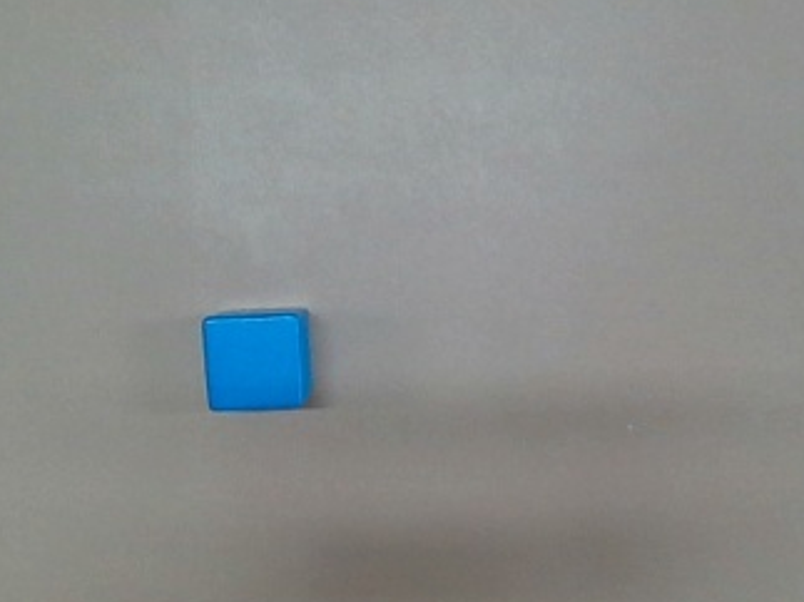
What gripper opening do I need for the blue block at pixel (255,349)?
5.5 cm
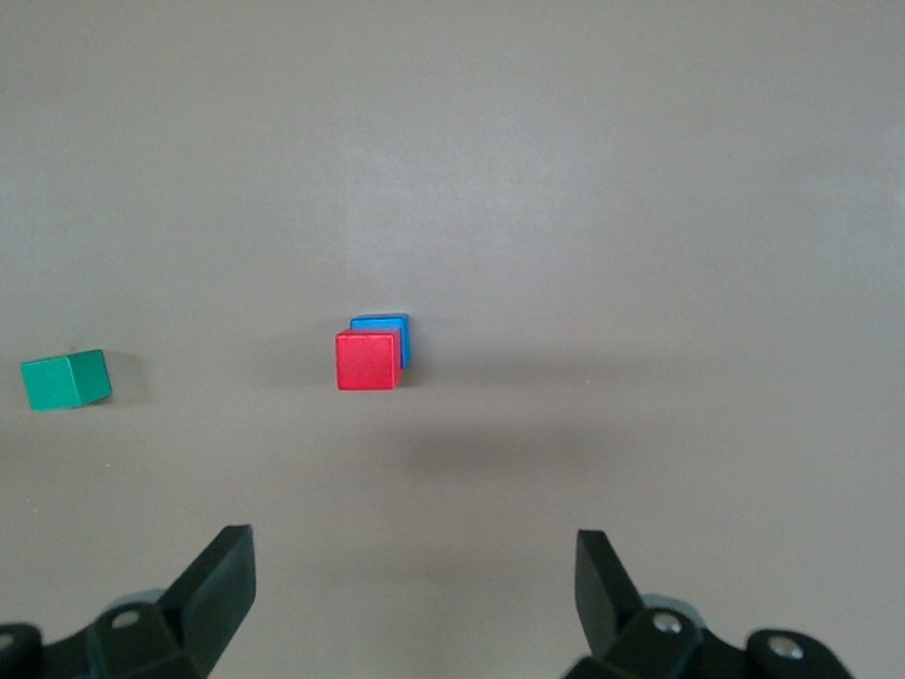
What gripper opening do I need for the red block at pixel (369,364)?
5.2 cm
